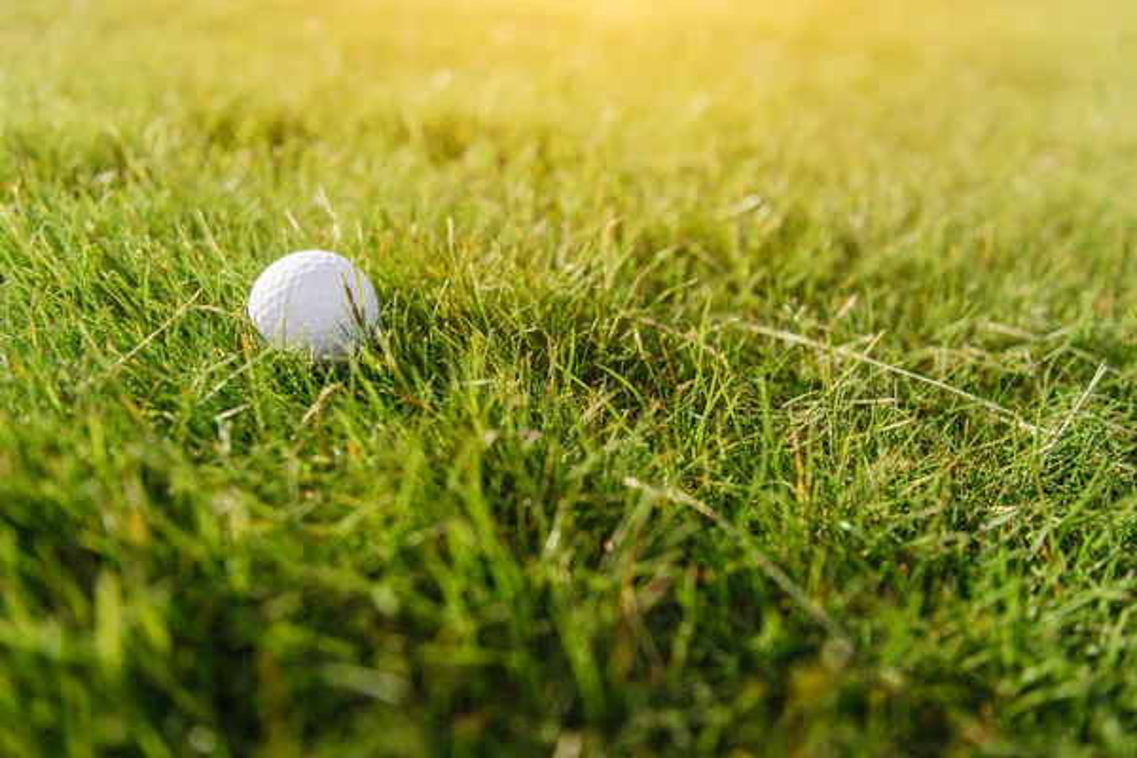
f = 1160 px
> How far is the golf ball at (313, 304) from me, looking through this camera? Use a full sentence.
The golf ball at (313, 304) lies at roughly 14.8 inches from the camera.
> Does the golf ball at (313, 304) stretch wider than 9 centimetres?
no
